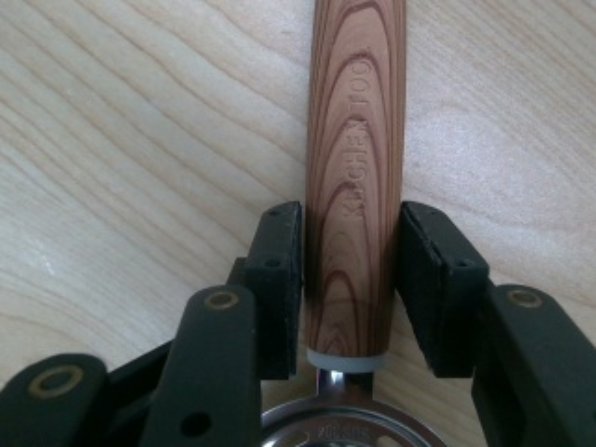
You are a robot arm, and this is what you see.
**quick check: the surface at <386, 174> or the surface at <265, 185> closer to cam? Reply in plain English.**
That's the surface at <386, 174>.

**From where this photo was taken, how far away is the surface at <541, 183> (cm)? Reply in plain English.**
About 10.6 cm.

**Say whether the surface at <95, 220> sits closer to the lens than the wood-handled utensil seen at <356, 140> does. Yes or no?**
No

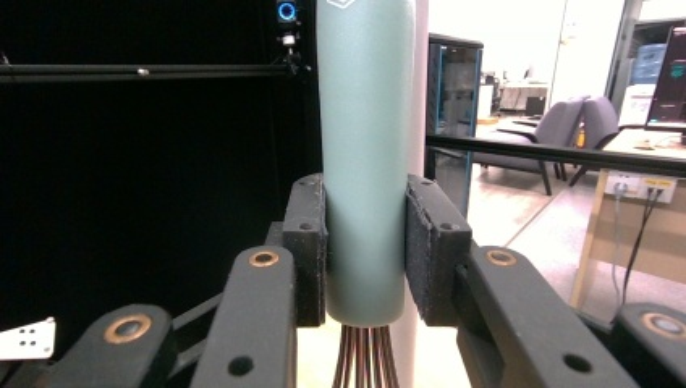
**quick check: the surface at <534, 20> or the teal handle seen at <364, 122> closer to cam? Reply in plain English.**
That's the teal handle seen at <364, 122>.

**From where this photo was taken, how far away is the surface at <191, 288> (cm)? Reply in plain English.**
About 119.5 cm.

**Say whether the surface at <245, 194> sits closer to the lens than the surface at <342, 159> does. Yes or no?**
No

